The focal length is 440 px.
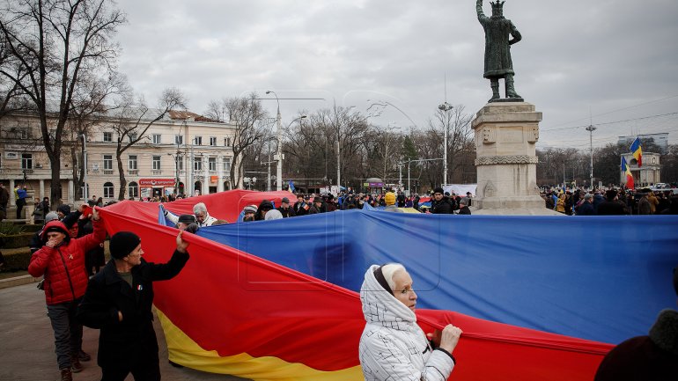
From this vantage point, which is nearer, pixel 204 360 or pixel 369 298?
pixel 369 298

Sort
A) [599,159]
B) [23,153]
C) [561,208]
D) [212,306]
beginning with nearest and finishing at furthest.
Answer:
[212,306], [561,208], [23,153], [599,159]

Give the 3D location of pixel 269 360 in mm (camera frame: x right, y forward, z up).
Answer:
(-718, 4609, -1765)

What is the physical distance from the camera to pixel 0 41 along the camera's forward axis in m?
21.9

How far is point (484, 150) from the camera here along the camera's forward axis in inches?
401

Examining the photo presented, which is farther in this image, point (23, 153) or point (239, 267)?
point (23, 153)

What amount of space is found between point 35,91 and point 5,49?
229 centimetres

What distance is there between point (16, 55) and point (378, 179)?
19.2m

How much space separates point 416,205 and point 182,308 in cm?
1627

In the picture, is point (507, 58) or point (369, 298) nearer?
point (369, 298)

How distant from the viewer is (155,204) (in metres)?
10.9

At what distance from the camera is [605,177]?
7106cm

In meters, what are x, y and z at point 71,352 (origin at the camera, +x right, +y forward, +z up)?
(-3.34, 5.55, -2.03)

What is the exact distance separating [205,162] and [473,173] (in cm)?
3296

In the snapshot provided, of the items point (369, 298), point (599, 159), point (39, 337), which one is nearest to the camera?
point (369, 298)

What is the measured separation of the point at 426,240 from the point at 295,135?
7088 mm

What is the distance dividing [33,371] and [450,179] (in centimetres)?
4753

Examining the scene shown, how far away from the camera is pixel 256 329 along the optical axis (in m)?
4.73

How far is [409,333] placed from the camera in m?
2.36

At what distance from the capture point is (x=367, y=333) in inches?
92.7

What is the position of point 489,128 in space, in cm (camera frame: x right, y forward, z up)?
(339, 1002, 141)

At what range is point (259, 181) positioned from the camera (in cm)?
4672

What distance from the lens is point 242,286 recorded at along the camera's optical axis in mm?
4723
